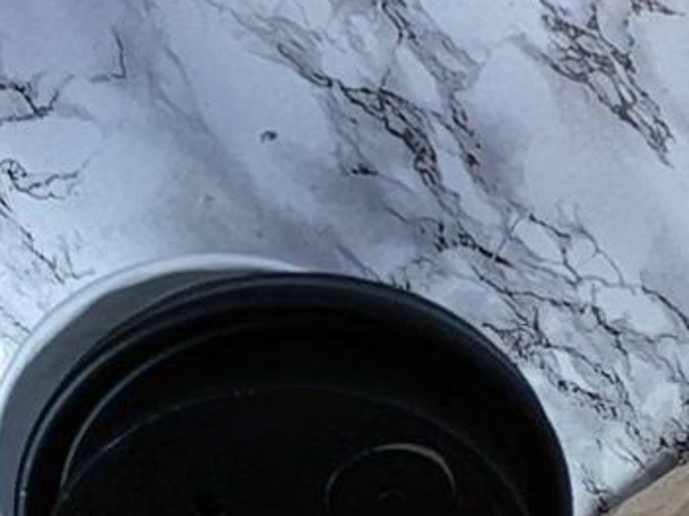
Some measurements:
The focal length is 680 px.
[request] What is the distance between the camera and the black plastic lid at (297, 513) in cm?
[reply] 8.2 centimetres
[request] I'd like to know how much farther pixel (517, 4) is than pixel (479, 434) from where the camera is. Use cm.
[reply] 13.1 centimetres
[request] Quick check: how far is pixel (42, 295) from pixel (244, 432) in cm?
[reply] 15.4 centimetres
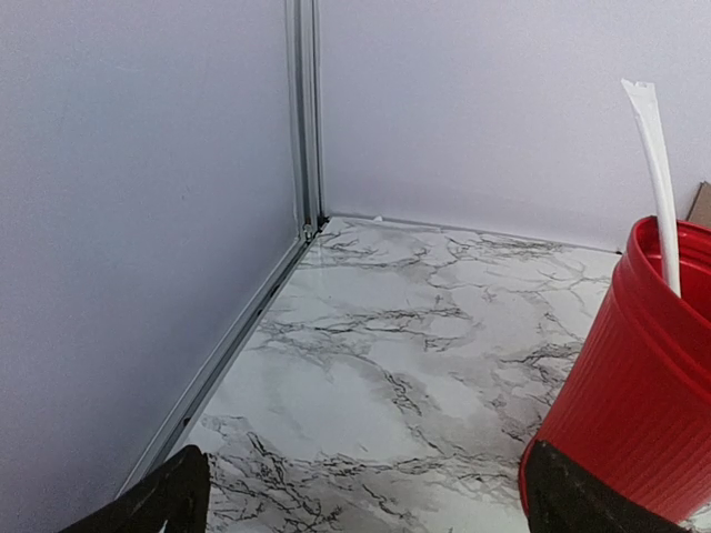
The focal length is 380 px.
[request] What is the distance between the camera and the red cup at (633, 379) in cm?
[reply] 10.3 centimetres
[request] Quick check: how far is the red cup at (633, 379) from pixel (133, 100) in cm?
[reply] 30.1 centimetres
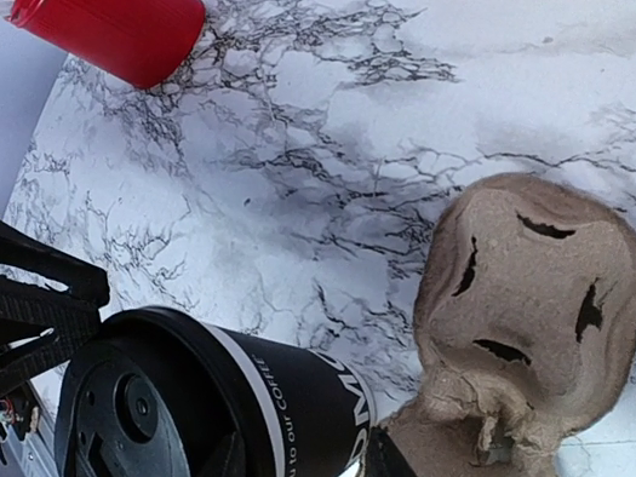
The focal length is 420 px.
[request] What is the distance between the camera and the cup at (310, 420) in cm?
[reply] 11.6 centimetres
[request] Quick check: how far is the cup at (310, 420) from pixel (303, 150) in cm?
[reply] 16.6 centimetres
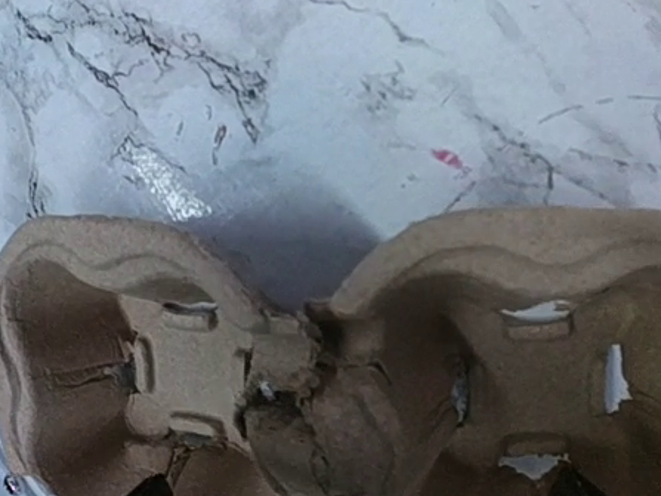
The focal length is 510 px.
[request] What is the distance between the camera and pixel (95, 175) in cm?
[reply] 16.5 centimetres
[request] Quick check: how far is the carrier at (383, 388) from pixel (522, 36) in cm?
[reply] 10.6 centimetres
